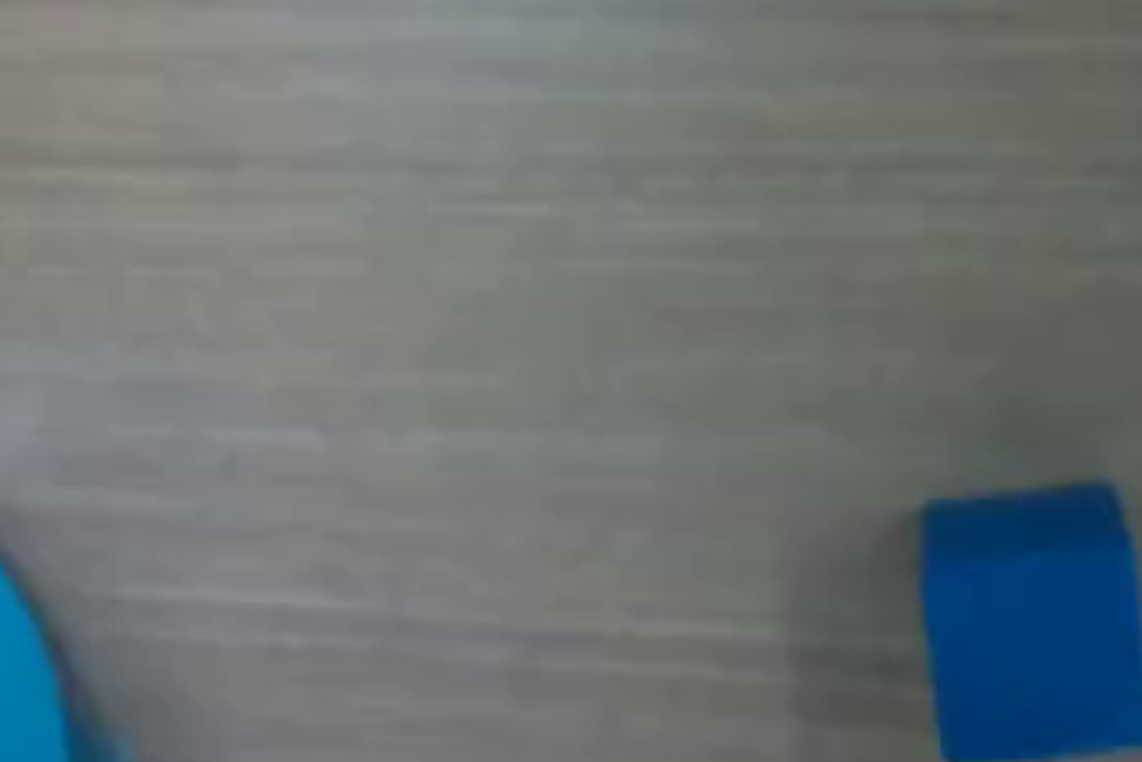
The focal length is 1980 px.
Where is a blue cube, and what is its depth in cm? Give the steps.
Location: (1033, 604)
Edge pixels: (1018, 495), (1052, 760)
Span in pixels = √((1052 - 1018)² + (760 - 495)²) = 267 px
True span ≈ 3.3 cm
Distance from the camera = focal length · true span / span in pixels = 1980 · 3.3 / 267 = 24.5 cm
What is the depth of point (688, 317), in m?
0.255
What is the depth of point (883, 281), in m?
0.253
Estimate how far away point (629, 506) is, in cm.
25.8
